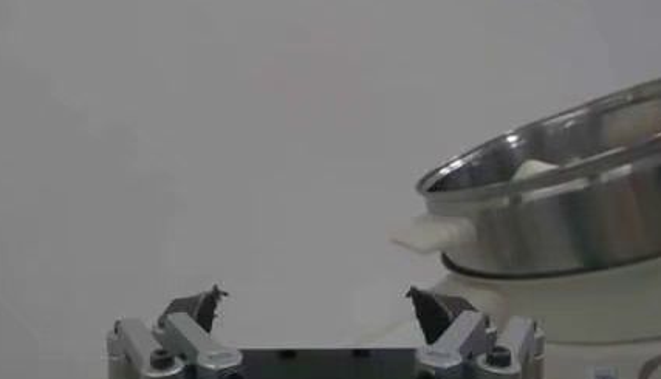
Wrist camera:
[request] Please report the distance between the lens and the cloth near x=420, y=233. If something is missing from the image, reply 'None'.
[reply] None
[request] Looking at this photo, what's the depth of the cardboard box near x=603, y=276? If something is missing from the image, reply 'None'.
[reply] None
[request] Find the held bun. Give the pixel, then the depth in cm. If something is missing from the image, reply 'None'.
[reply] None
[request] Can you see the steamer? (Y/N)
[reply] Y
